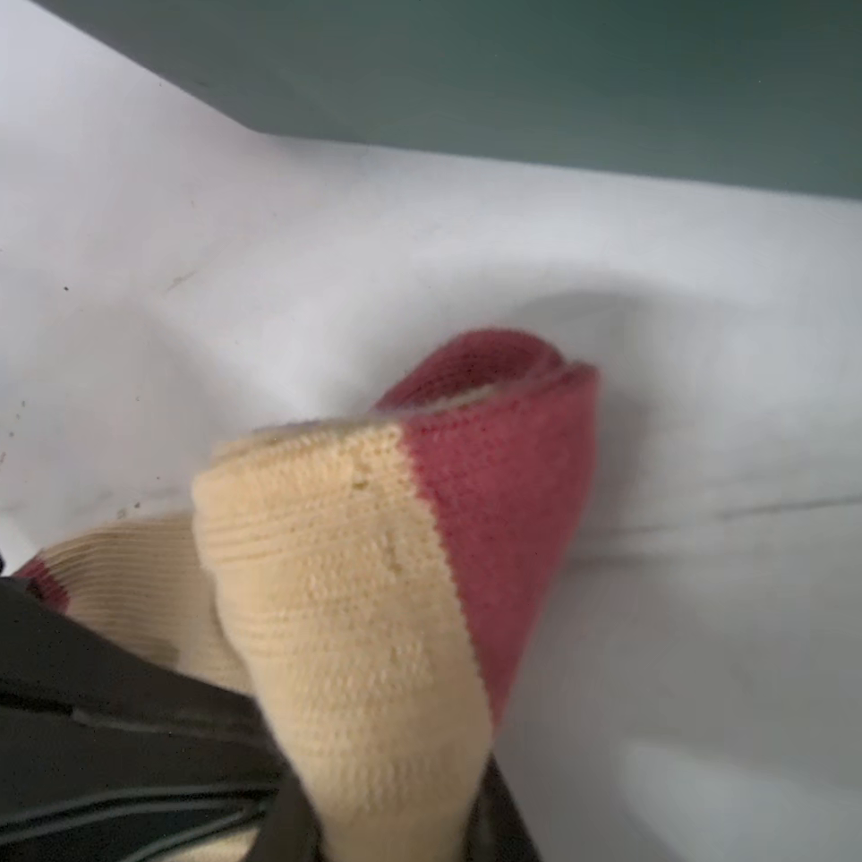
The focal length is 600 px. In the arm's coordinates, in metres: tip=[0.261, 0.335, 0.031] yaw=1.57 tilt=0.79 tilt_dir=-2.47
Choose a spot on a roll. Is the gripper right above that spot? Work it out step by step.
Roll: at (367, 594)
Where the gripper would land: (438, 736)
Offset right in the image ≈ 0.012 m, ignoring height (the point only appears left of the landing spot because of the viewpoint)
Offset up in the image ≈ 0.030 m
Image right, in the arm's axes = (cos(yaw), sin(yaw)) = (cos(1.57), sin(1.57)) = (0.001, 1.000)
Image up, in the arm's axes = (-sin(yaw), cos(yaw)) = (-1.000, 0.001)
Move = offset right × image right + offset up × image up = 0.012 × (0.001, 1.000) + 0.030 × (-1.000, 0.001) = (-0.030, 0.012) m
Goal = tip + move = (0.261, 0.335) + (-0.030, 0.012) = (0.231, 0.347) m
Distance to move = √((-0.030)² + 0.012²) = 0.032 m
Lined up (within 0.02 m)? 0.032 ≥ 0.02, so no
